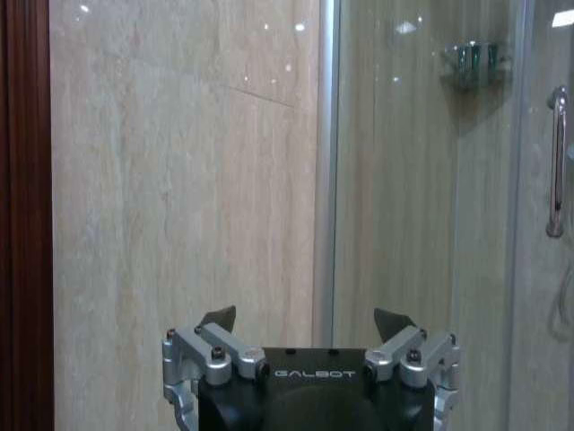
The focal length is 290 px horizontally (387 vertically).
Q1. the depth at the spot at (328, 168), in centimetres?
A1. 63.2 centimetres.

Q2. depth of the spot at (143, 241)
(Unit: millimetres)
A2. 451 millimetres.

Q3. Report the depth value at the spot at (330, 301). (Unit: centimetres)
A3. 63.6 centimetres.

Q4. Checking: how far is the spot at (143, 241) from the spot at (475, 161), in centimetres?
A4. 51.8 centimetres.

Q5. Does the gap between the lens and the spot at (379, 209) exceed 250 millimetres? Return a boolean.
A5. True

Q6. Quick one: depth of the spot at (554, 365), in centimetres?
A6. 38.0 centimetres.

